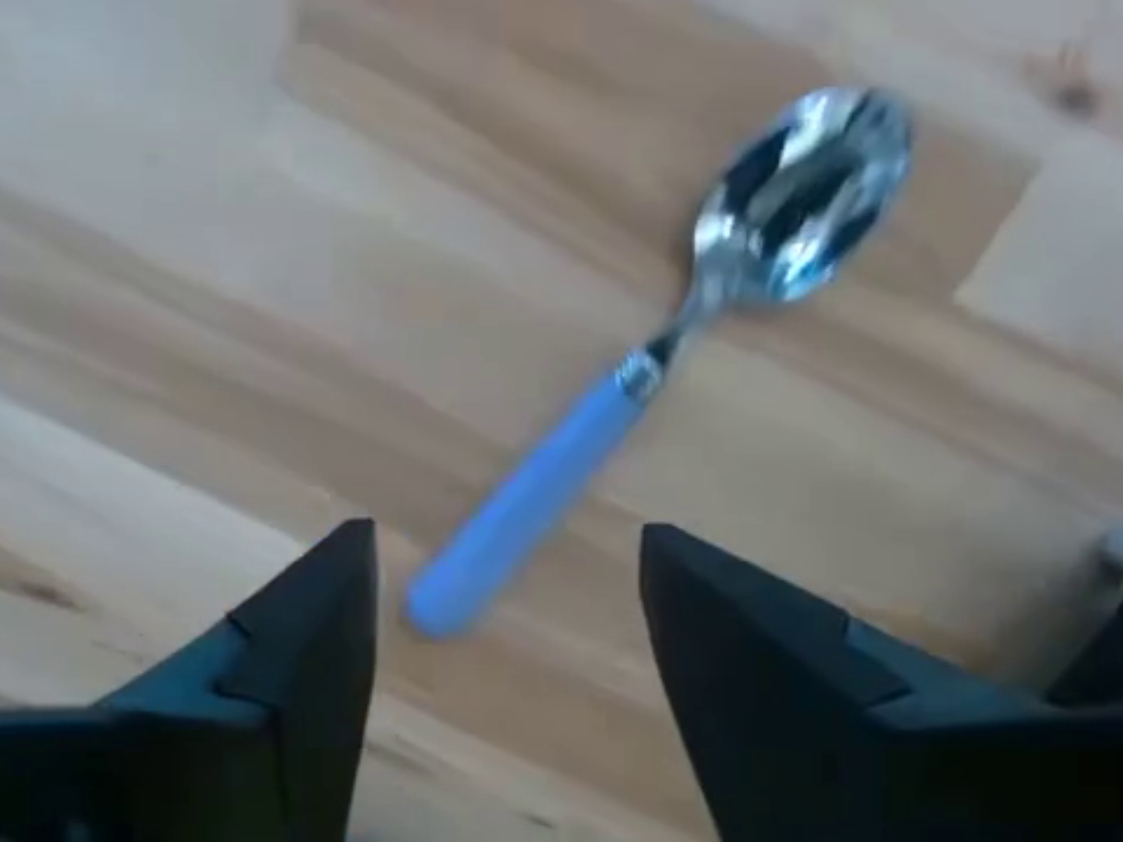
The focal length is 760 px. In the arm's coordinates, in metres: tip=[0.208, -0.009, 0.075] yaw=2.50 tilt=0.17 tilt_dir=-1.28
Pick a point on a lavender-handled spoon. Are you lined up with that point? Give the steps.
Lavender-handled spoon: at (574, 450)
Where the gripper would land: (546, 405)
Offset right in the picture ~ 0.007 m
Offset up in the picture ~ -0.011 m
Picture right, in the arm's axes = (cos(yaw), sin(yaw)) = (cos(2.50), sin(2.50)) = (-0.801, 0.598)
Picture up, in the arm's axes = (-sin(yaw), cos(yaw)) = (-0.598, -0.801)
Move = offset right * picture right + offset up * picture up = 0.007 * (-0.801, 0.598) + (-0.011) * (-0.598, -0.801) = (0.001, 0.013) m
New position = tip + move = (0.208, -0.009) + (0.001, 0.013) = (0.209, 0.004) m
Distance to move = sqrt(0.001**2 + 0.013**2) = 0.013 m
Lined up (within 0.02 m)? 0.013 < 0.02, so yes
